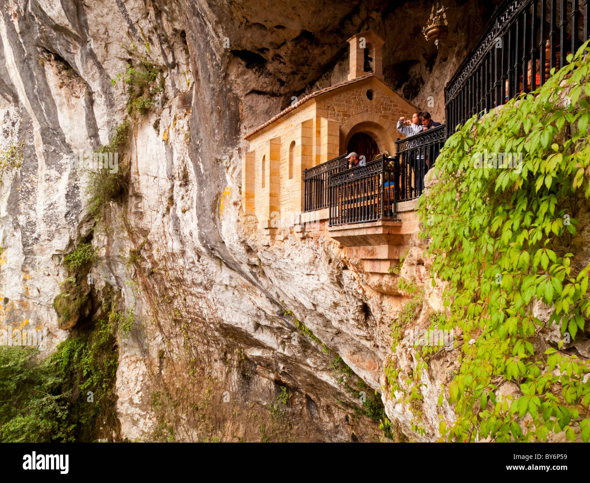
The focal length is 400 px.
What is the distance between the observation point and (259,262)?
1095 cm

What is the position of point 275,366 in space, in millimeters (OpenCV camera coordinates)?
(-654, 4142, 13164)

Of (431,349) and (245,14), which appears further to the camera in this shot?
(245,14)

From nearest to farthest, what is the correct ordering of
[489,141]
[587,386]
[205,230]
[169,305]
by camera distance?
[587,386] → [489,141] → [205,230] → [169,305]

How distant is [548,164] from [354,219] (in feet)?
13.5

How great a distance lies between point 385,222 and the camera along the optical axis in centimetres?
593

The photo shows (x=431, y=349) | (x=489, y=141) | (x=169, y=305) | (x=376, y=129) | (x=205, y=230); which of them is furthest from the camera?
(x=169, y=305)

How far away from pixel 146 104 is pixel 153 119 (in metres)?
0.62

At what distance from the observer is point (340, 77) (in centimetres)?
1262

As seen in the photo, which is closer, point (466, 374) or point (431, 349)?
point (466, 374)

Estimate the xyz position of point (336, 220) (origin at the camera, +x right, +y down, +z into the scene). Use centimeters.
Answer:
(79, -40, 746)

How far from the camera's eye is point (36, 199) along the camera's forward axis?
51.6ft

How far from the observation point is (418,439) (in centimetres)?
602

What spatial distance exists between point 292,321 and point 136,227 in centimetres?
808

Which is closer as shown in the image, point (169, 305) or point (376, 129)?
point (376, 129)

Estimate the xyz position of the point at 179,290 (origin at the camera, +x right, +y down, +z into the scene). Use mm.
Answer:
(-4218, 1789, 14570)

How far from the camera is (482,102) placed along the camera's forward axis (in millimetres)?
4918

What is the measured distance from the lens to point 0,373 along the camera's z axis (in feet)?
44.7

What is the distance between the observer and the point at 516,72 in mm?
3994

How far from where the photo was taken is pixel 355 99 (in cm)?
930

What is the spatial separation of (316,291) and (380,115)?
459 cm

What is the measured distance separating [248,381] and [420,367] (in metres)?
10.3

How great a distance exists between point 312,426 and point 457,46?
471 inches
